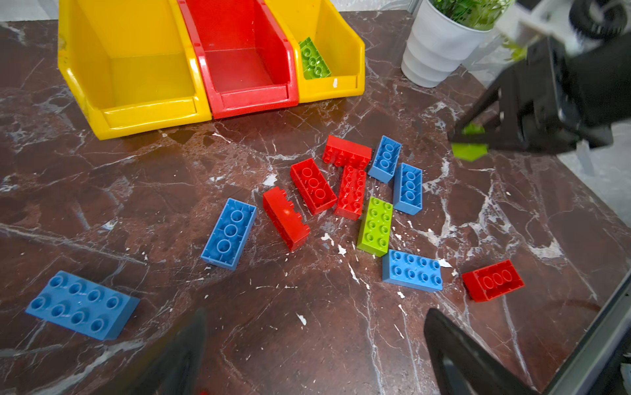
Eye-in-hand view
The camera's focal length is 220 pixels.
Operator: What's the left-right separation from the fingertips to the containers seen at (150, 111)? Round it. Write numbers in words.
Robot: nineteen centimetres to the left
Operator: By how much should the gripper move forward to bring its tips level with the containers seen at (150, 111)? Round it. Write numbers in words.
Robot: twenty centimetres
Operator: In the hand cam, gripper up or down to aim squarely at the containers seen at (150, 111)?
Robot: up
